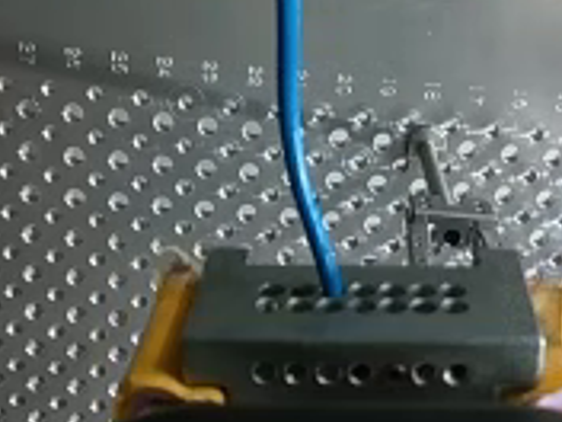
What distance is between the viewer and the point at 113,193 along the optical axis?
0.455 meters

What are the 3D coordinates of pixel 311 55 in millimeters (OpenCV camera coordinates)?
(14, -69, 428)

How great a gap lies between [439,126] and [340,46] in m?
0.058

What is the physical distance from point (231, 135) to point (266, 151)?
0.018 metres

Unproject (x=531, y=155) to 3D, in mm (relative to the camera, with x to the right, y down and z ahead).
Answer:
(116, -26, 437)

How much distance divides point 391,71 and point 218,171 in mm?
92

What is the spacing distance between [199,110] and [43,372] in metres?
0.159

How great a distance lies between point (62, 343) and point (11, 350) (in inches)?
1.01

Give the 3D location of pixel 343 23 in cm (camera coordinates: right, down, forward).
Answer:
(2.8, -8.2, 42.3)

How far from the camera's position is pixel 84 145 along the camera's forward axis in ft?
1.470

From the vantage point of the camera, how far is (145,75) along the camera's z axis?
43.6 cm

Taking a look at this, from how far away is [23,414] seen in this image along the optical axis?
49.8 cm

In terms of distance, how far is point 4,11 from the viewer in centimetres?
43.0

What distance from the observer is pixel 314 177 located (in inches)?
17.60

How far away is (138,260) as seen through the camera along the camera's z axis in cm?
46.8

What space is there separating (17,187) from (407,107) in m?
0.184

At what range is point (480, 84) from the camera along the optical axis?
1.404 ft

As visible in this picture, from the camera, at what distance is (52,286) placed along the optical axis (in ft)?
1.551
